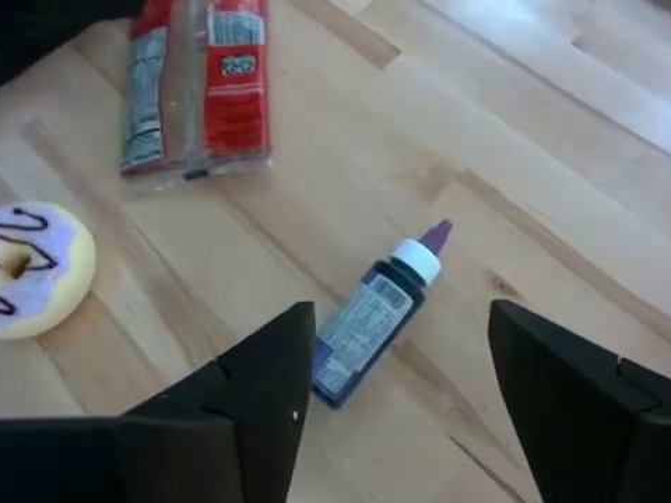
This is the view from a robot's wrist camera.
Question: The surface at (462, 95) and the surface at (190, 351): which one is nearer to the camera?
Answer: surface at (190, 351)

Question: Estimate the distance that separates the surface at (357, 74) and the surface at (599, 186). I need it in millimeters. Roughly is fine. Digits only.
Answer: 181

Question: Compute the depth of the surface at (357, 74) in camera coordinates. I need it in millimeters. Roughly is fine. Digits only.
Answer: 326

